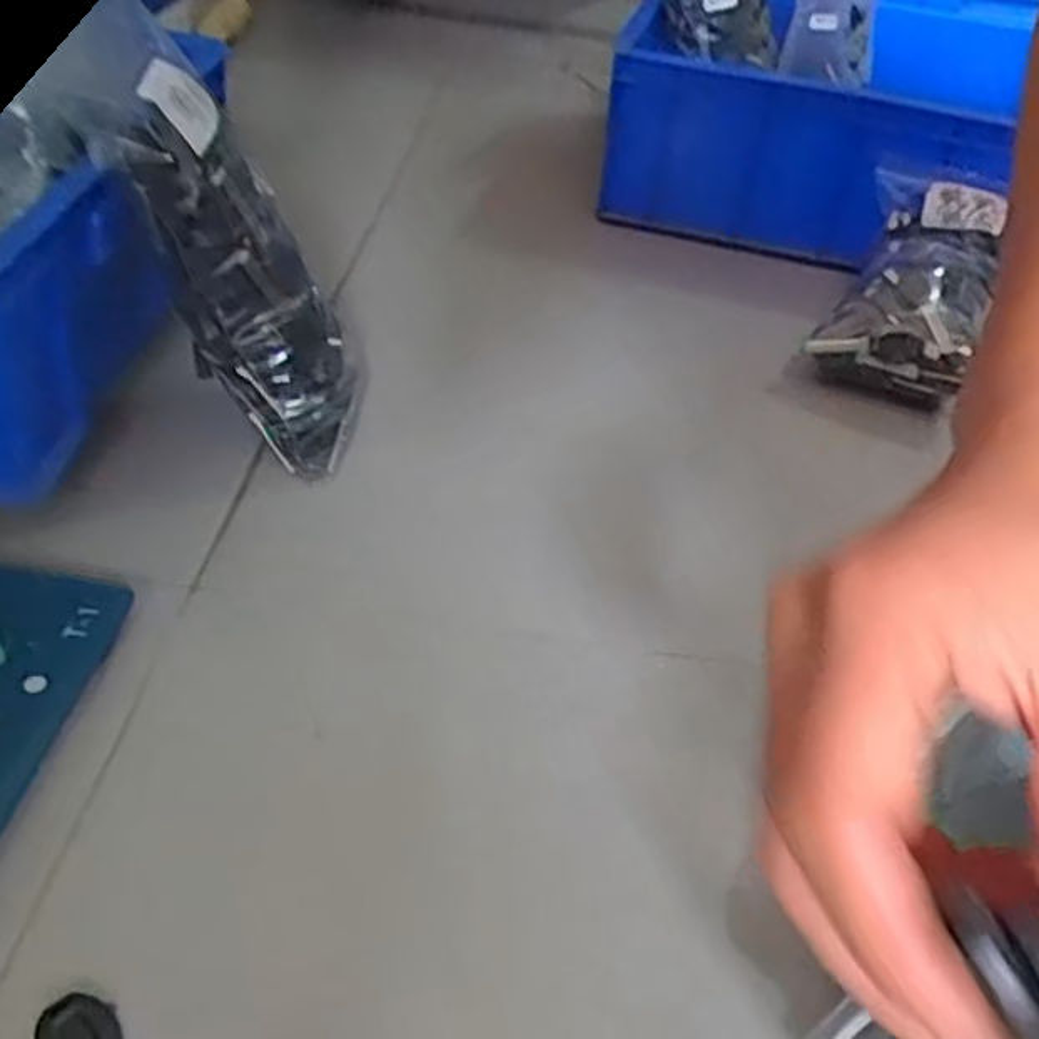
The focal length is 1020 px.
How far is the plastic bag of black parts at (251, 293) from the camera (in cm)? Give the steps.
Edge pixels: (139, 84), (334, 467)
Physical size ~ 23.4 cm
Size in the image = sqrt((334 - 139)**2 + (467 - 84)**2) = 430 px
Distance = focal length * physical size / size in the image = 1020 * 23.4 / 430 = 55.5 cm
